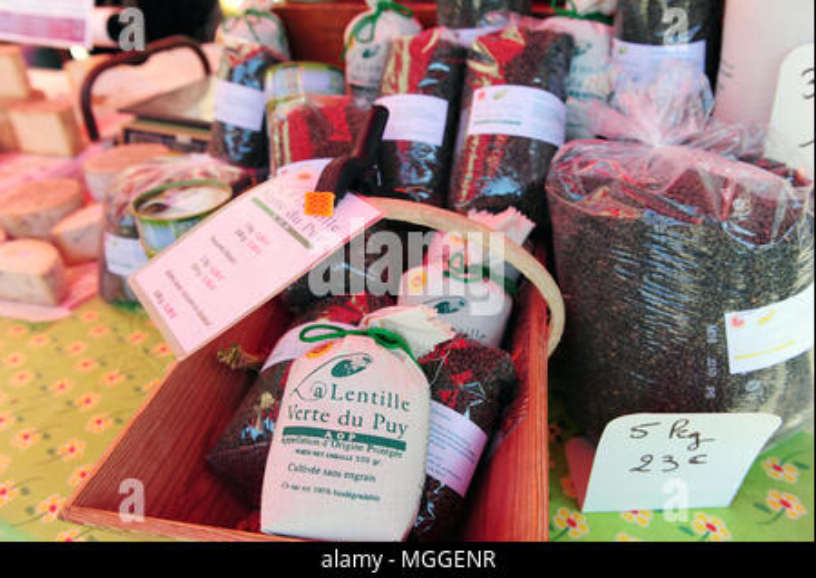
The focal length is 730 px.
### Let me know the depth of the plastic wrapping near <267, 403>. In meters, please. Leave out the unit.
0.535

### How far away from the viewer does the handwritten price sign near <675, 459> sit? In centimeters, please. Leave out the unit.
55.4

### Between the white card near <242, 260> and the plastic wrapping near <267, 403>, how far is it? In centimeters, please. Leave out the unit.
12.1

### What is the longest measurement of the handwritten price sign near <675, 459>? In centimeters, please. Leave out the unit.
14.8

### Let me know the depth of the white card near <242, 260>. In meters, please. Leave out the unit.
0.470

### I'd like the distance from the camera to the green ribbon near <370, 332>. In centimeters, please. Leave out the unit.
51.2

